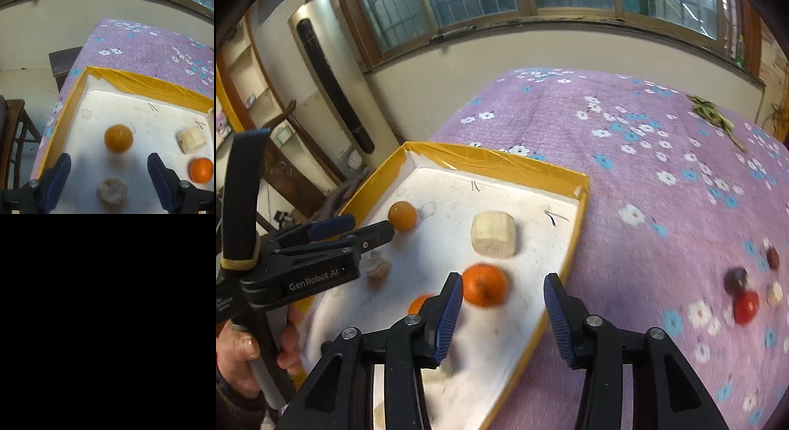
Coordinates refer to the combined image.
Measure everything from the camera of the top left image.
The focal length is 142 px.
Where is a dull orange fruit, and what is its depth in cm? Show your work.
Location: (118, 138)
Edge pixels: (104, 138), (133, 138)
Size in pixels = 133 - 104 = 29 px
Real size ≈ 3.2 cm
Distance from the camera = focal length × real size / size in pixels = 142 × 3.2 / 29 = 15.7 cm
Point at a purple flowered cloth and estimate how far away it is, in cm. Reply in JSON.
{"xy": [157, 51], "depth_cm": 32.0}
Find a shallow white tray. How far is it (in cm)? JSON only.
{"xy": [74, 102], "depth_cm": 16.4}
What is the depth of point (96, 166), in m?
0.150
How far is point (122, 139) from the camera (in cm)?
14.7
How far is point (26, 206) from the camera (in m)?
0.053
